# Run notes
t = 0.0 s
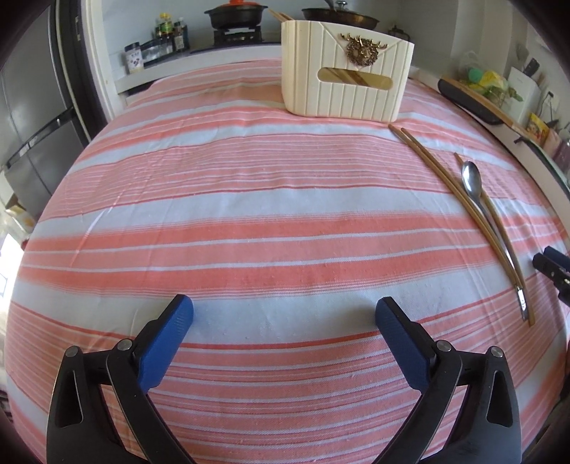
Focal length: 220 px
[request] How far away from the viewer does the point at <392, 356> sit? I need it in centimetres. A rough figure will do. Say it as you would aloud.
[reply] nine centimetres
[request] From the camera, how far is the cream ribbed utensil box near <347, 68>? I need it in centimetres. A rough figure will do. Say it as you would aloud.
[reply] nineteen centimetres
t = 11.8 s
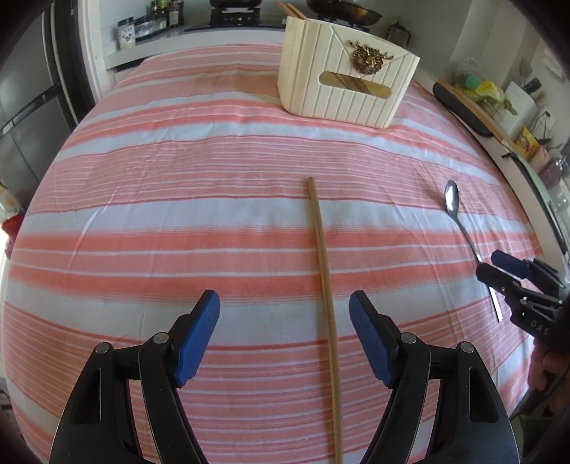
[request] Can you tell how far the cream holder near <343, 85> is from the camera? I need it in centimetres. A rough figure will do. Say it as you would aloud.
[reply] twenty-one centimetres
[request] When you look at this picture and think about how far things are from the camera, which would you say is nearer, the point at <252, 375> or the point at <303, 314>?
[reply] the point at <252, 375>
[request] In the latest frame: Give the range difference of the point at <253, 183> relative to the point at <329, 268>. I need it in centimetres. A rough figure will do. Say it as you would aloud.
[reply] three centimetres
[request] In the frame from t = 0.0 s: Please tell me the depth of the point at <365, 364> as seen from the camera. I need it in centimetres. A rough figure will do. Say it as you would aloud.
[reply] nine centimetres
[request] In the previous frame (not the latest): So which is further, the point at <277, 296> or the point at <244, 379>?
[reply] the point at <277, 296>
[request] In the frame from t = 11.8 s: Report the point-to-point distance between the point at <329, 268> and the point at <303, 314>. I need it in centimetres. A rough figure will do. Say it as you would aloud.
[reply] four centimetres
